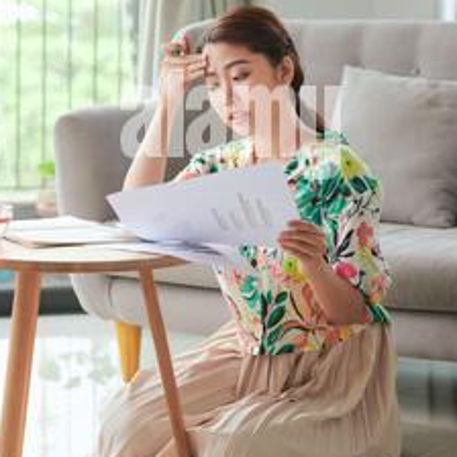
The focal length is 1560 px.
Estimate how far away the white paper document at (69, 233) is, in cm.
284.8
